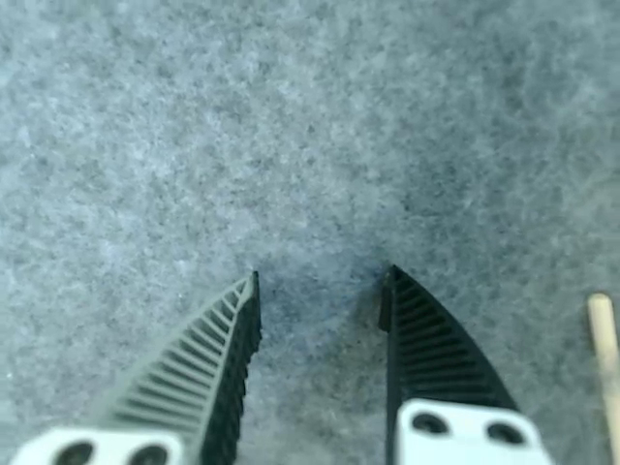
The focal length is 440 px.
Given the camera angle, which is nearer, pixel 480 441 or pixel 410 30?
pixel 480 441

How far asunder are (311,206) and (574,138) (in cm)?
6.6

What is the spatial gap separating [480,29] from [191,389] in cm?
9.7

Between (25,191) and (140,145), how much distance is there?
1.23 inches

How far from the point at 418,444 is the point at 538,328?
0.251 ft

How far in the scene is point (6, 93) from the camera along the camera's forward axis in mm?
102

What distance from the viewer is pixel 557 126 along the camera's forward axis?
0.346 feet

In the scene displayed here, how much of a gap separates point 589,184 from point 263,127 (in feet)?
0.273

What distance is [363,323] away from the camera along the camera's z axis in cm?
12.0

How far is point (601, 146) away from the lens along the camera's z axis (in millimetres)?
108

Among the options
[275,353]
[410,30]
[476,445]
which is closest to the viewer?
[476,445]

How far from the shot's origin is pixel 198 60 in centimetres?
10.1

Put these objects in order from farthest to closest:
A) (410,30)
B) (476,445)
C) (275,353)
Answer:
1. (275,353)
2. (410,30)
3. (476,445)

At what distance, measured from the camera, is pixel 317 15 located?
9.7 centimetres

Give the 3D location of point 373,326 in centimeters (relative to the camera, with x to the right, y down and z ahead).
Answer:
(1.7, 2.6, 12.1)

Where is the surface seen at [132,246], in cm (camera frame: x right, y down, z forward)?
(-4.6, 0.3, 11.3)

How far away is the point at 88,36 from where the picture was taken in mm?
99

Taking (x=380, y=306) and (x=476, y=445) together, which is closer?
(x=476, y=445)

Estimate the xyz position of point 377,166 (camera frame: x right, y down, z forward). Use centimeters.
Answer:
(1.6, -1.7, 10.7)

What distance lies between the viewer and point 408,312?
0.098 metres

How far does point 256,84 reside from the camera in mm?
102

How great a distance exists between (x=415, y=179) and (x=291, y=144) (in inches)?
1.25

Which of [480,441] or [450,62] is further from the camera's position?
[450,62]
